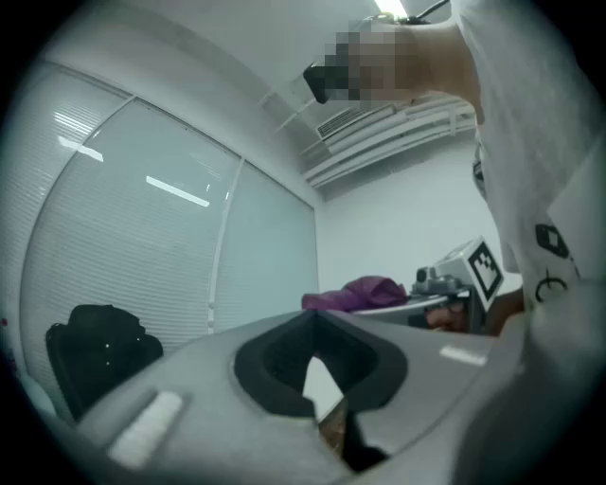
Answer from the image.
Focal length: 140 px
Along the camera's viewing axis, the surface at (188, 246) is 71.8 cm out.
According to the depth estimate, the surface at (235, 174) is 108.9 cm from the camera.
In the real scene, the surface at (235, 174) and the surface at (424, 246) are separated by 186.9 cm, point to point.
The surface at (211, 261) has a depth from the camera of 81.3 cm.
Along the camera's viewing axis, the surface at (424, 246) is 116.5 cm out.
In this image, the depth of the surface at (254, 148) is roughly 131.3 cm.
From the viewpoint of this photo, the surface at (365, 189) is 179.1 cm away.
